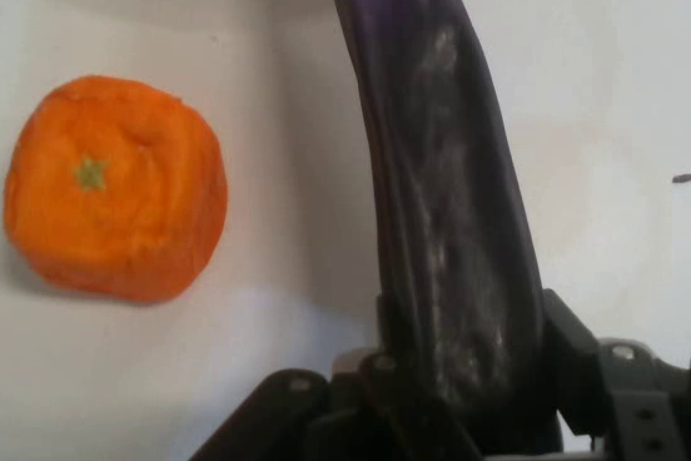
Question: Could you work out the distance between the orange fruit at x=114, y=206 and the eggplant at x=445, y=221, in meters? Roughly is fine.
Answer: 0.08m

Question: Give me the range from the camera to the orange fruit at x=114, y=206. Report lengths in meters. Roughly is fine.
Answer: 0.19m

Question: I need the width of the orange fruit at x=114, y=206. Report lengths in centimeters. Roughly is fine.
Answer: 7cm

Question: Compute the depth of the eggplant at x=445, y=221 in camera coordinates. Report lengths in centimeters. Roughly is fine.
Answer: 17cm

